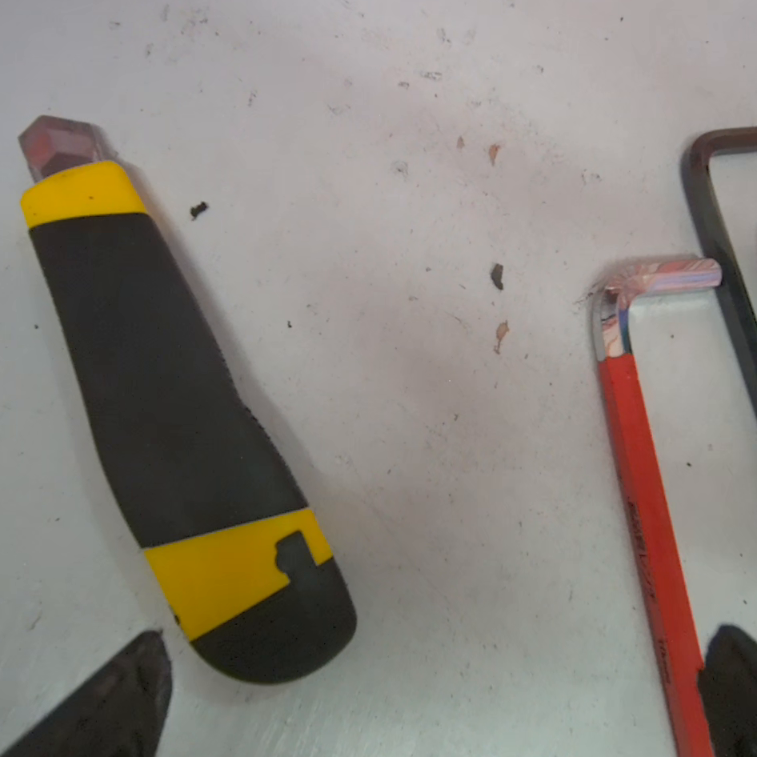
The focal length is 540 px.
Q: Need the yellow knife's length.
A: Roughly 6in.
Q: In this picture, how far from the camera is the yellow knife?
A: 5in, roughly.
